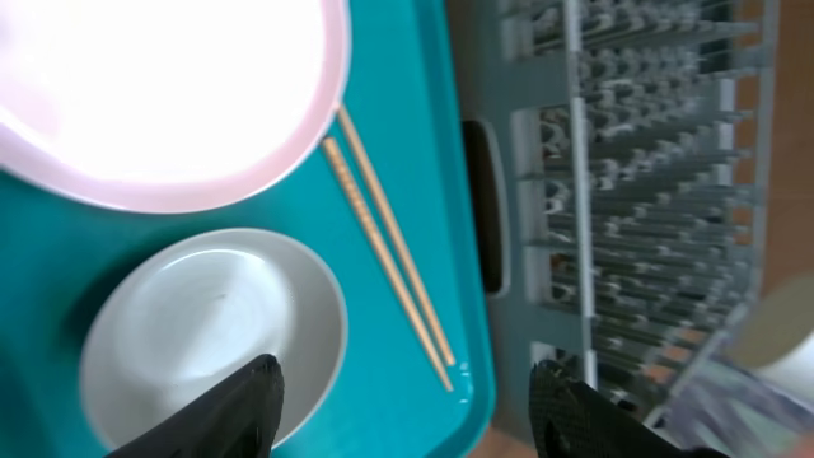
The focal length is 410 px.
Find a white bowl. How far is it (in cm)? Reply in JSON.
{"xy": [233, 298], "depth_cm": 23.4}
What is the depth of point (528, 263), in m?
0.332
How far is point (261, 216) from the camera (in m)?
0.246
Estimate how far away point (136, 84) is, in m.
0.196
